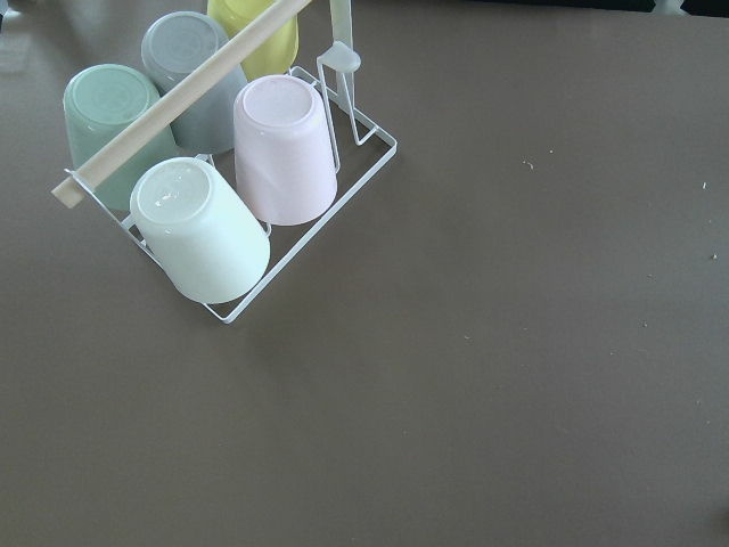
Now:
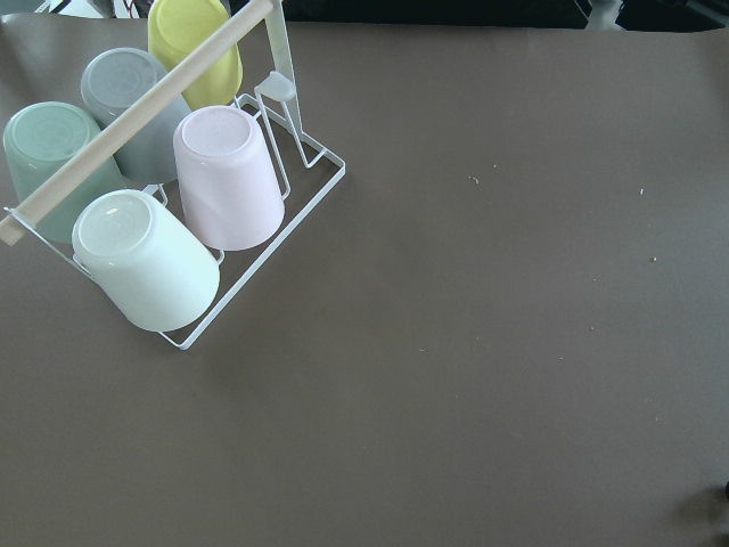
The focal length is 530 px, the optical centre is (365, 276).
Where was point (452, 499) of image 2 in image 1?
[492, 490]
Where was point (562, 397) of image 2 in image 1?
[609, 393]
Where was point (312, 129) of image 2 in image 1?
[365, 105]
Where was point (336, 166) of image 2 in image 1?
[387, 145]
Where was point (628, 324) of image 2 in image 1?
[683, 322]
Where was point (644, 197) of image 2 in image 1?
[706, 191]
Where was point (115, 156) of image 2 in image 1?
[172, 123]
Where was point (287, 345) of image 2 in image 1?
[330, 324]
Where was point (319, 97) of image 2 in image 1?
[372, 72]
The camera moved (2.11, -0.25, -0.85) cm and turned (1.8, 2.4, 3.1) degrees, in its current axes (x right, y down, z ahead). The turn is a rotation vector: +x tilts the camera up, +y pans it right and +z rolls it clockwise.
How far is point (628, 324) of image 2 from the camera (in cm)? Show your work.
Match in image 1: (683, 322)
Lens distortion: small
Without the rotation = (683, 322) rotated by (-1.8, -2.4, -3.1) degrees = (657, 321)
Disparity in x = 657 - 628 = 29 px
Pixels from centre = 657 - 365 = 292 px
Depth = (focal length * move right - pixels from centre * move ahead) / disparity = (530 * 2.11 - 292 * (-0.85)) / 29 = (1118.3 - (-248.2)) / 29 = 1366.5 / 29 = 47.1 cm
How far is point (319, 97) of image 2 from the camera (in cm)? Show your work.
Match in image 1: (372, 72)
Lens distortion: small
Without the rotation = (372, 72) rotated by (-1.8, -2.4, -3.1) degrees = (339, 91)
Disparity in x = 339 - 319 = 20 px
Pixels from centre = 339 - 365 = -26 px
Depth = (focal length * move right - pixels from centre * move ahead) / disparity = (530 * 2.11 - (-26) * (-0.85)) / 20 = (1118.3 - 22.1) / 20 = 1096.2 / 20 = 54.8 cm
